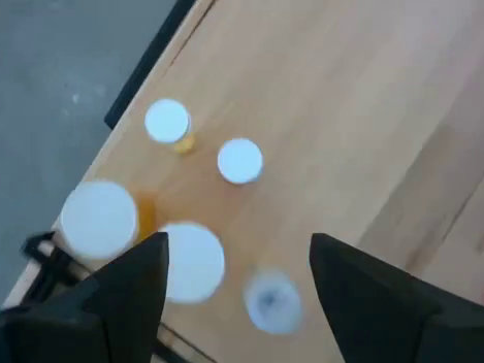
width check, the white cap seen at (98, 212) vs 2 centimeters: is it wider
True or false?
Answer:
true
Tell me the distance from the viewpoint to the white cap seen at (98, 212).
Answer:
Roughly 7.6 inches from the viewpoint.
